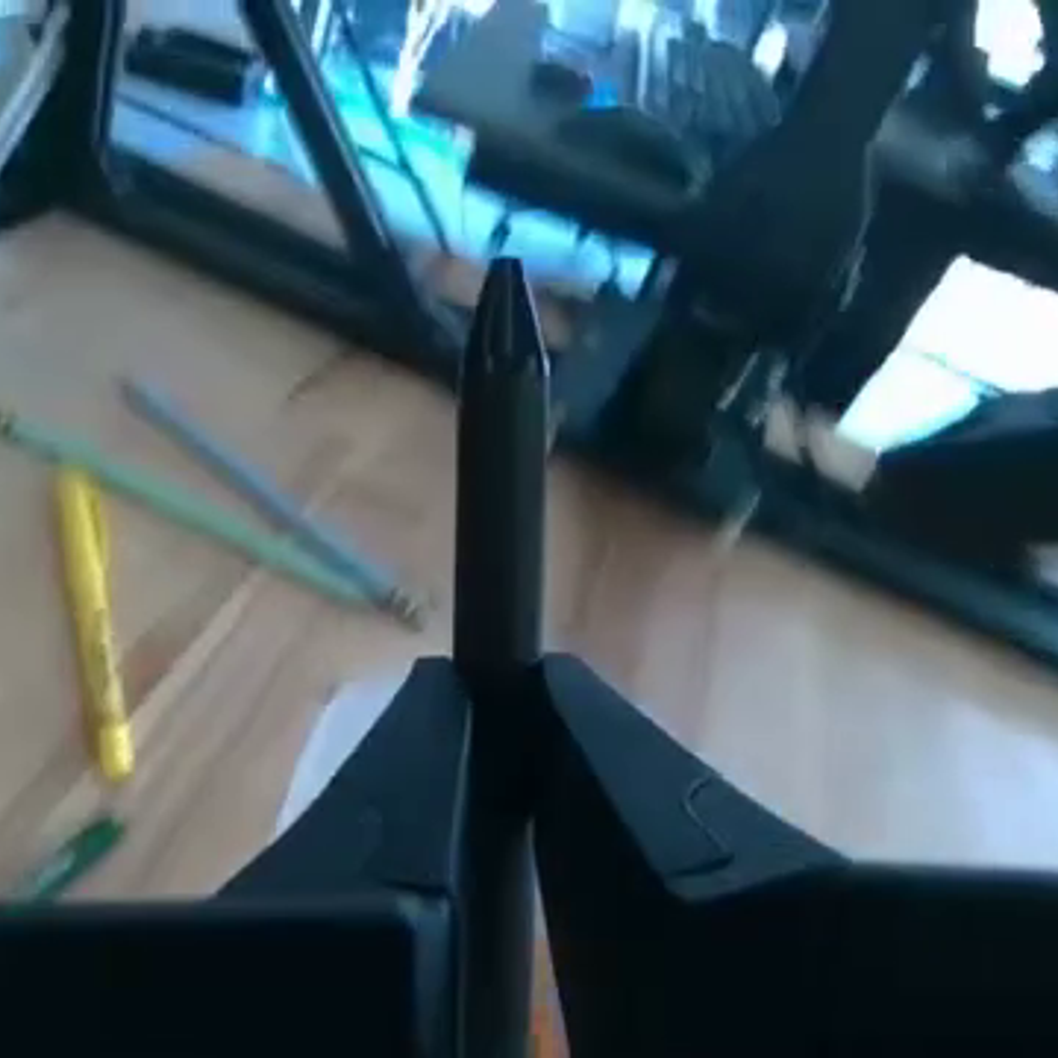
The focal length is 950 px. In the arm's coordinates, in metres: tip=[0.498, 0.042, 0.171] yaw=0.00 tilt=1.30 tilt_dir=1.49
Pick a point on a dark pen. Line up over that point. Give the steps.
Dark pen: pixel (498, 471)
Where the gripper would land: (488, 694)
Offset right in the picture ~ -0.008 m
Offset up in the picture ~ 0.004 m
Picture right, in the arm's axes = (cos(yaw), sin(yaw)) = (cos(0.00), sin(0.00)) = (1.000, 0.000)
Picture up, in the arm's axes = (-sin(yaw), cos(yaw)) = (0.000, 1.000)
Move = offset right * picture right + offset up * picture up = -0.008 * (1.000, 0.000) + 0.004 * (0.000, 1.000) = (-0.008, 0.004) m
New position = tip + move = (0.498, 0.042) + (-0.008, 0.004) = (0.490, 0.046) m
Distance to move = sqrt((-0.008)**2 + 0.004**2) = 0.009 m
Lined up before moving (within 0.02 m)? 0.009 < 0.02, so yes
